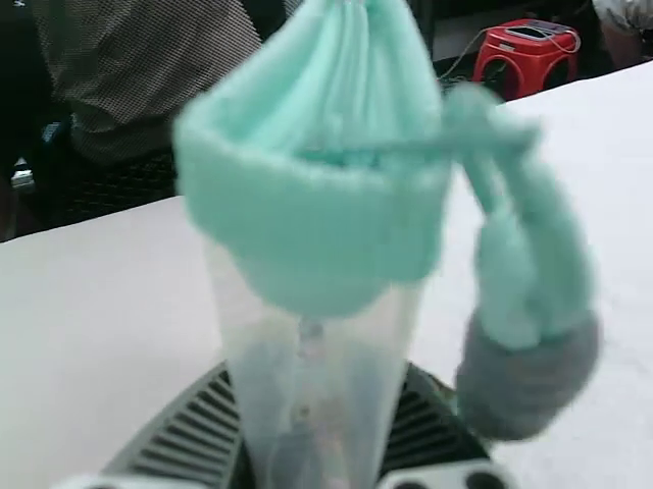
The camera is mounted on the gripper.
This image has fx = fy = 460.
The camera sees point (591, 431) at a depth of 233 millimetres.
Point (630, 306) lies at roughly 292 millimetres from the camera.
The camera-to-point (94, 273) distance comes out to 333 millimetres.
